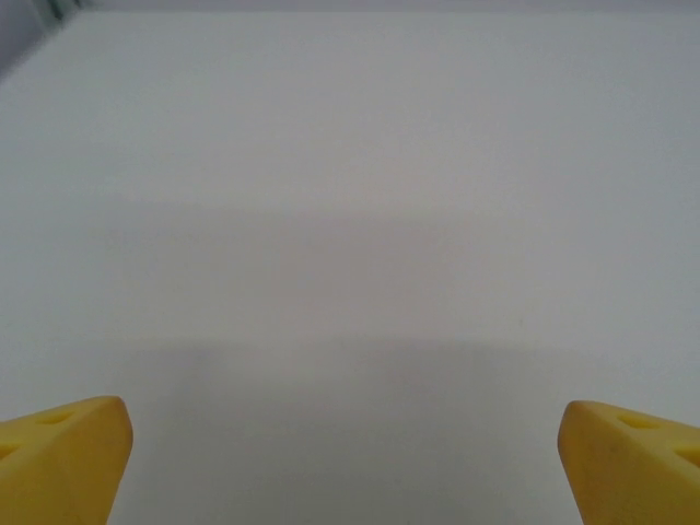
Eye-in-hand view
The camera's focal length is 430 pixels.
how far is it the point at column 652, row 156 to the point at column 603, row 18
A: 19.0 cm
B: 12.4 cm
A
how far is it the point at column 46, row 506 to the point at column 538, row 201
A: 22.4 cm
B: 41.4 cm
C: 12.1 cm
A
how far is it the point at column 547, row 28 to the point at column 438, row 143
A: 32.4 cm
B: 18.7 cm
B
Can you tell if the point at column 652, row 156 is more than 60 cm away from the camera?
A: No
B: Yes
A
